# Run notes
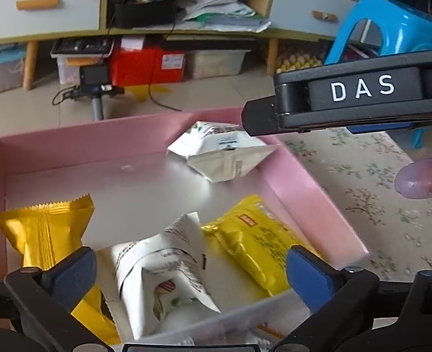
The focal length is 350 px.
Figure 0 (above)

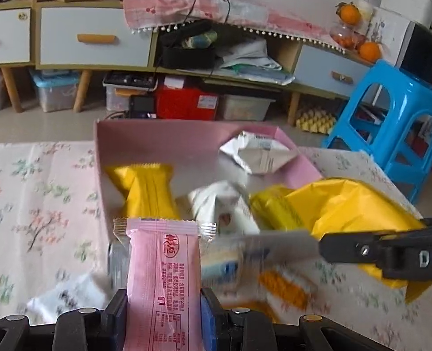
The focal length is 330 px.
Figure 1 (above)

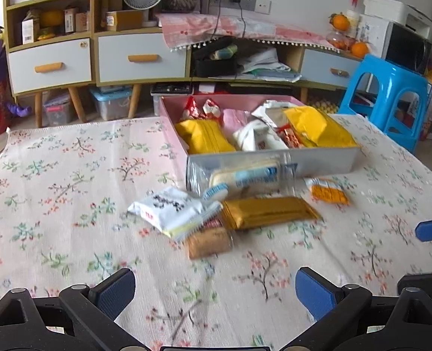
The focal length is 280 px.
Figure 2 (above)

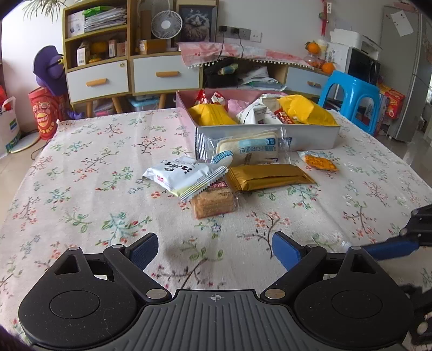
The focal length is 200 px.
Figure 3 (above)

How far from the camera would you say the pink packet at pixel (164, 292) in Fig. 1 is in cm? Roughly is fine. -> 13
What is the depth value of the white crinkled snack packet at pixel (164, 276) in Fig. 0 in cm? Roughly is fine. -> 19
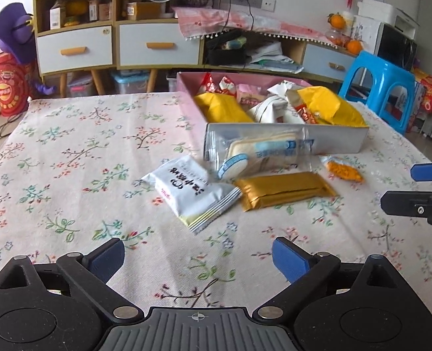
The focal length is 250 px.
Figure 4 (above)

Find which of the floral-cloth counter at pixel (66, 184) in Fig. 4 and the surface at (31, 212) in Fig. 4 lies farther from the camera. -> floral-cloth counter at pixel (66, 184) in Fig. 4
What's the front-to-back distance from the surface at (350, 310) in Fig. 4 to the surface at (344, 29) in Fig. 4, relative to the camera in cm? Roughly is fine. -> 119
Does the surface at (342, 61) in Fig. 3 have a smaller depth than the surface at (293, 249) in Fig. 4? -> No
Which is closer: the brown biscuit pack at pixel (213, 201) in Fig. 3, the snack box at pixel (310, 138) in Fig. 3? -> brown biscuit pack
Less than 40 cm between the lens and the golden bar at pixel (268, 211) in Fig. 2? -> Yes
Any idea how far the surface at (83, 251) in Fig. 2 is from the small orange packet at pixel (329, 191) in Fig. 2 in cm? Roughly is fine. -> 28
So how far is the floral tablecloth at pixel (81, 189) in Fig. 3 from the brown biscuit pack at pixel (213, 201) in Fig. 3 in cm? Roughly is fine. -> 16
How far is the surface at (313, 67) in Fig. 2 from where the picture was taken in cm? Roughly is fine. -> 125
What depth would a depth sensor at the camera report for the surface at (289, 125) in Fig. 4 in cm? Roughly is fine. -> 27
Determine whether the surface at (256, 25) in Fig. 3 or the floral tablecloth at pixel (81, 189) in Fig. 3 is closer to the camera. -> floral tablecloth at pixel (81, 189) in Fig. 3
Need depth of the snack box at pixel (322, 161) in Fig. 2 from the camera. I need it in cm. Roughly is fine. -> 36
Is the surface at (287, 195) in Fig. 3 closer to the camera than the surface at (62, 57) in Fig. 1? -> Yes
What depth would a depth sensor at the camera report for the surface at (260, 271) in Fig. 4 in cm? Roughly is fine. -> 18
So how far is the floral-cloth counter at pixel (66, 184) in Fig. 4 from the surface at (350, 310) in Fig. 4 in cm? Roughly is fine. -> 26
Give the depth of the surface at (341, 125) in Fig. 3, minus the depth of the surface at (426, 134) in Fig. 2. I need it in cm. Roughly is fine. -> -108
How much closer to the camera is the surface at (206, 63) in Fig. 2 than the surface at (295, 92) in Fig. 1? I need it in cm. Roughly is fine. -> 20
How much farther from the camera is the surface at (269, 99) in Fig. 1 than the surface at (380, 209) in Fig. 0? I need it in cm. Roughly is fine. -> 96
